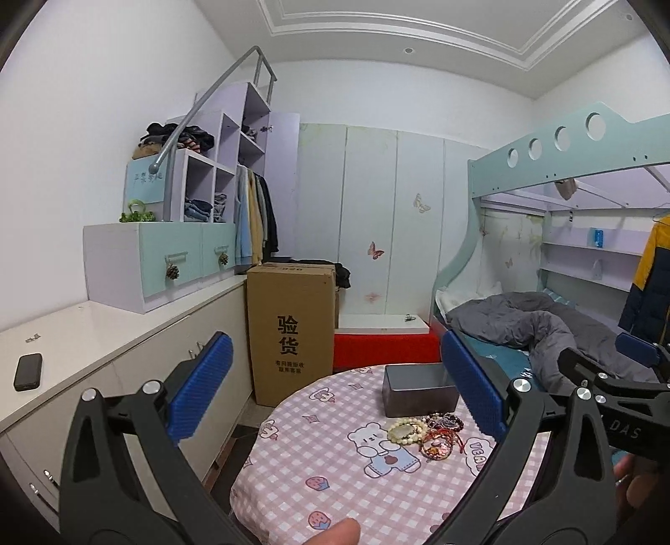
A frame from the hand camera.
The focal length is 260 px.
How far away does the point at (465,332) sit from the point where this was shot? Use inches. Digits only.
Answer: 56.4
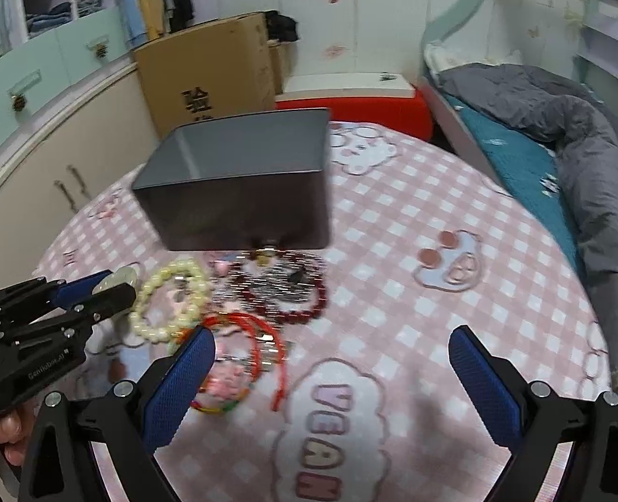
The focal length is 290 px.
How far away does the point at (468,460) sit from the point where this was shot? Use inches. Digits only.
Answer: 4.3
